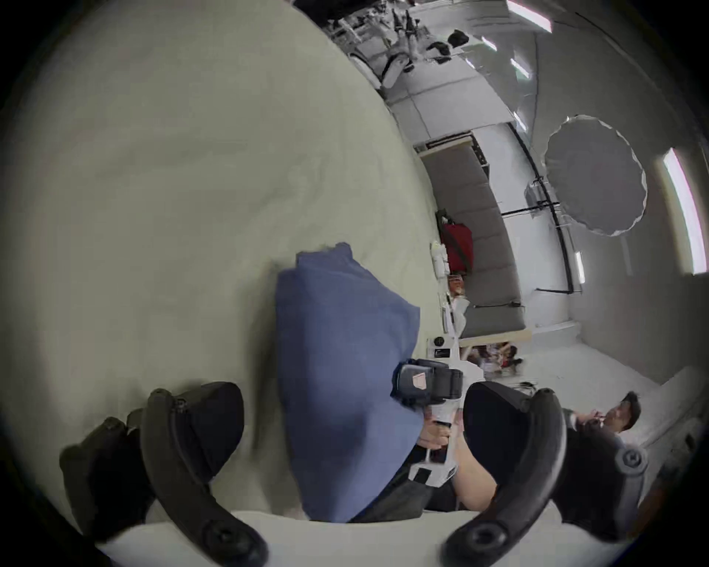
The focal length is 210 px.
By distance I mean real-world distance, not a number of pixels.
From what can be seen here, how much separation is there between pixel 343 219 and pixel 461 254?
2.684ft

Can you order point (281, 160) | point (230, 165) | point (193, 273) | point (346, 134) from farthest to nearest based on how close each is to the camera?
point (346, 134) → point (281, 160) → point (230, 165) → point (193, 273)

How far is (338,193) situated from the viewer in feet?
0.691

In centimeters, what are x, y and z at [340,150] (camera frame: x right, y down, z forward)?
(-1.8, -17.4, 23.7)

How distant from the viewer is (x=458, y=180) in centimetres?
100.1

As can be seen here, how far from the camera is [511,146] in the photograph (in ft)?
15.312

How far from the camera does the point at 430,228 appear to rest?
71.2 cm

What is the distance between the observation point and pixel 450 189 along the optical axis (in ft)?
3.362

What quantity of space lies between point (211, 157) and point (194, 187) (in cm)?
2.6

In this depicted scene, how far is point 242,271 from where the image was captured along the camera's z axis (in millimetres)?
107

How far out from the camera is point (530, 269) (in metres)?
3.859

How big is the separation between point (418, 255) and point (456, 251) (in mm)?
507

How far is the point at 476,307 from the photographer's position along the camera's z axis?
0.908 m

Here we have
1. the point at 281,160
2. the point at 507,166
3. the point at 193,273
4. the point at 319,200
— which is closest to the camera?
the point at 193,273

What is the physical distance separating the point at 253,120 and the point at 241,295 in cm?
14.1

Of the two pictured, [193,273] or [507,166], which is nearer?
[193,273]

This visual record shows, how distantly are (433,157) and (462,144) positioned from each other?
213 mm

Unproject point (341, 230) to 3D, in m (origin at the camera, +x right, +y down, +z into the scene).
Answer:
(-0.014, -0.053, 0.202)

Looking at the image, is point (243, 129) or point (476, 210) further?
point (476, 210)

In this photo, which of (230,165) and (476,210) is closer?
(230,165)

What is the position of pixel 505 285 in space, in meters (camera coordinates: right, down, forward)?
(0.720, 0.006, 0.840)

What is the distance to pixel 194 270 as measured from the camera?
0.082 m
